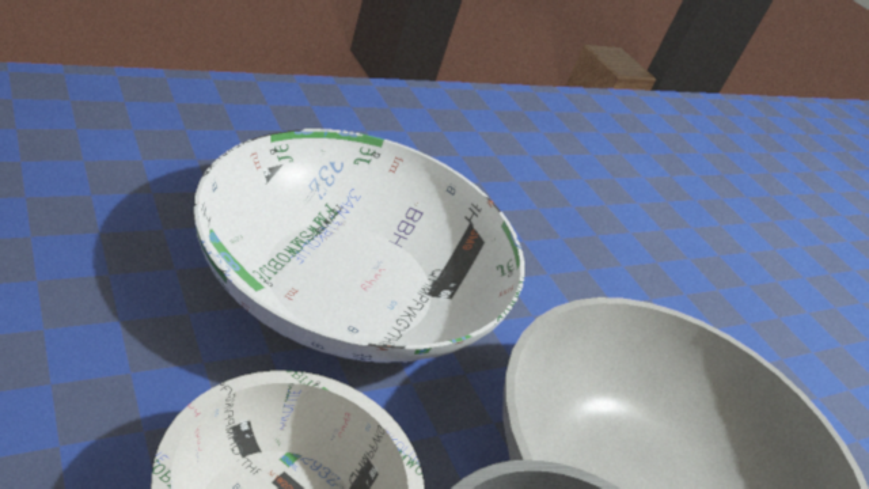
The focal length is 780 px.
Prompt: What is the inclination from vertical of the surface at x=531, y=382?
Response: 36°.

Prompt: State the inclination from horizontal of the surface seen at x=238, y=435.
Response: 61°.

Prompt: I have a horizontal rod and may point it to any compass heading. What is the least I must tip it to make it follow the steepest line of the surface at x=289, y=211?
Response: 30°.

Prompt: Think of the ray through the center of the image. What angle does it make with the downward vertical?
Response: 53°.

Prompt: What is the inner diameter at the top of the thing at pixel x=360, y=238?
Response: 127 millimeters.

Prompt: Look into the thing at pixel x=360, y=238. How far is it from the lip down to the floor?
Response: 30 millimeters.

